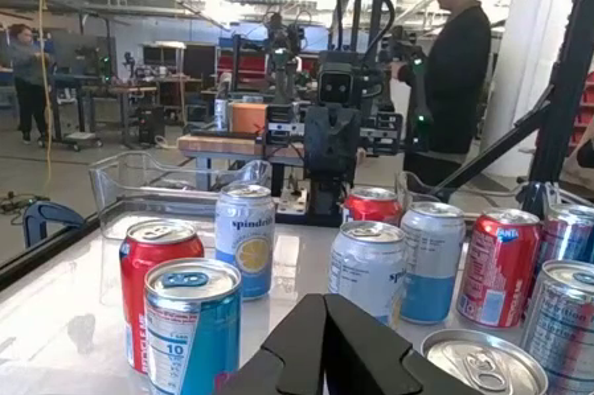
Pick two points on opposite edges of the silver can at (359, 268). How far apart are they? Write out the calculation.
Actual size: about 6.1 cm
Opposite edges: (331, 263), (403, 277)
Size in pixels = sqrt((403 - 331)^2 + (277 - 263)^2) = 73 px
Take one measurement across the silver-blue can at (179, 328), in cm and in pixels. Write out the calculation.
Actual size: about 5.0 cm
Opposite edges: (147, 328), (238, 328)
Size in pixels = 238 - 147 = 91 px
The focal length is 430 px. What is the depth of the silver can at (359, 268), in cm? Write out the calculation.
Depth = focal length * actual size / size in pixels = 430 * 6.1 / 73 = 35.9 cm
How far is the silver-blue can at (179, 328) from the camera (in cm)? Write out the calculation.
Depth = focal length * actual size / size in pixels = 430 * 5.0 / 91 = 23.6 cm
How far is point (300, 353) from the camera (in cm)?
7.2
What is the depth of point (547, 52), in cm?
329.4
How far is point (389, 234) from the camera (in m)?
0.358
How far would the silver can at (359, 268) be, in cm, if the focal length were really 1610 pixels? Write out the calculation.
Depth = focal length * actual size / size in pixels = 1610 * 6.1 / 73 = 134.5 cm
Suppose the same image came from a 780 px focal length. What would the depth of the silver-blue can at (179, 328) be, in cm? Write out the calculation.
Depth = focal length * actual size / size in pixels = 780 * 5.0 / 91 = 42.9 cm
